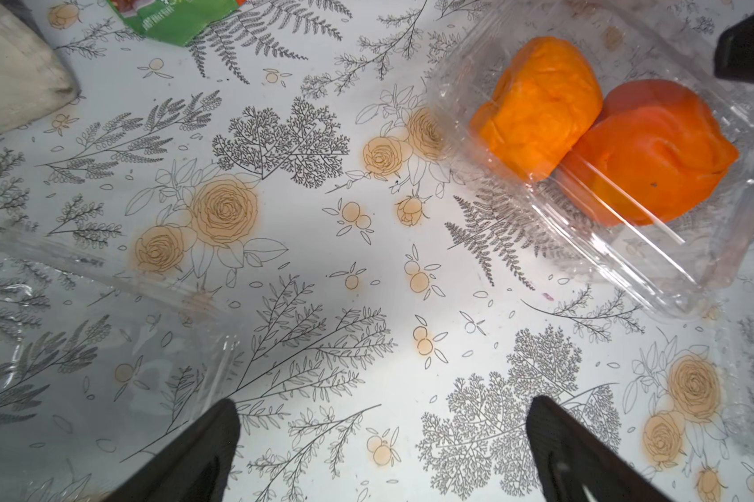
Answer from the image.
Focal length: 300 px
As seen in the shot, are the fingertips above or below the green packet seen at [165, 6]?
below
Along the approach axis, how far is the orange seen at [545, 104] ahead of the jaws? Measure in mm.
107 millimeters
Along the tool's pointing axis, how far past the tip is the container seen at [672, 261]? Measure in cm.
12.4 centimeters
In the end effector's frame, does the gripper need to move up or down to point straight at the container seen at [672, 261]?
down
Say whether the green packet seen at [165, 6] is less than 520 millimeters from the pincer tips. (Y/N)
Y
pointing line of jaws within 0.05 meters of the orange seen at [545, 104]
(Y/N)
N
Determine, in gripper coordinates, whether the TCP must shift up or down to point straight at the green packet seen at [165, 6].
up
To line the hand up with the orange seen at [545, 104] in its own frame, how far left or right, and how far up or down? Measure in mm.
87 millimeters to the right, 77 millimeters up
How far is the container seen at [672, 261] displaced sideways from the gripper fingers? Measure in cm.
21.1 centimeters to the right
